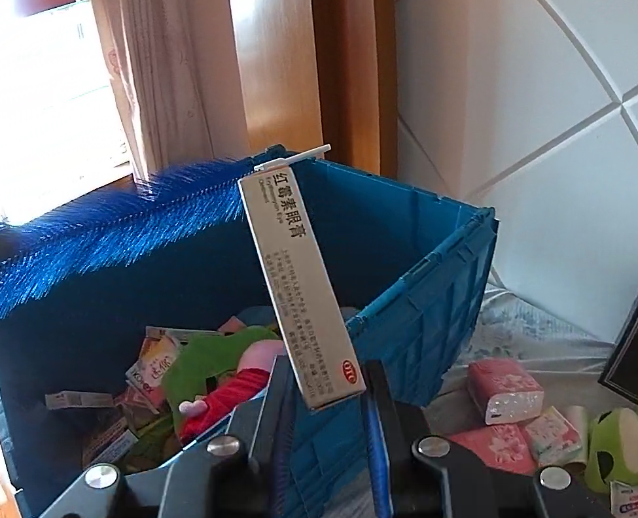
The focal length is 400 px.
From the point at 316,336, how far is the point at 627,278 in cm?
73.8

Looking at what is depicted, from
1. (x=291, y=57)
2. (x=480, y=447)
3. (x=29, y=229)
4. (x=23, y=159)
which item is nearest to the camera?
(x=29, y=229)

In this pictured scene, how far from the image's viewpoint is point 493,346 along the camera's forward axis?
0.681 meters

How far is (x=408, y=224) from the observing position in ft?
1.886

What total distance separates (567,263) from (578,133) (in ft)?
0.844

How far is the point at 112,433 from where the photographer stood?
1.486ft

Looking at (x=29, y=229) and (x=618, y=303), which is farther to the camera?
(x=618, y=303)

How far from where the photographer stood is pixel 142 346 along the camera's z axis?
0.587m

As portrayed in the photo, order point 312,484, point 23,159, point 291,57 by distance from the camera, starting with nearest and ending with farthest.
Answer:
point 312,484 → point 291,57 → point 23,159

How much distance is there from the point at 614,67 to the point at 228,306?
0.782m

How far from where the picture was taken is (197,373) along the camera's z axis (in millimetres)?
487

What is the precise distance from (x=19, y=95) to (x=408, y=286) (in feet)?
5.495

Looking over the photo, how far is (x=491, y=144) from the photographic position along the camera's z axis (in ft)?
2.325

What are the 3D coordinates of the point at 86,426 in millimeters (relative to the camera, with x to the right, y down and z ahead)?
(-341, 241, 478)

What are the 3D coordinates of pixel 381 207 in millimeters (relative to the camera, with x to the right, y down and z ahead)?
(94, -78, 598)

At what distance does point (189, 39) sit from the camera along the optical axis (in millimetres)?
1373

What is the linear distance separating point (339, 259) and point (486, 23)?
519mm

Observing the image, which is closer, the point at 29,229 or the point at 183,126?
the point at 29,229

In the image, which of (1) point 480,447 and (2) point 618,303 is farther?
(2) point 618,303

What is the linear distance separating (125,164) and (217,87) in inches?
21.83

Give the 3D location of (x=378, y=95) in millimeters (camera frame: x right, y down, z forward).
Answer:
(115, -318, 732)

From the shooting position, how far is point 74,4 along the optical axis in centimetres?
109.2

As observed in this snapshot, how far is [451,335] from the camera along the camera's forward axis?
462mm
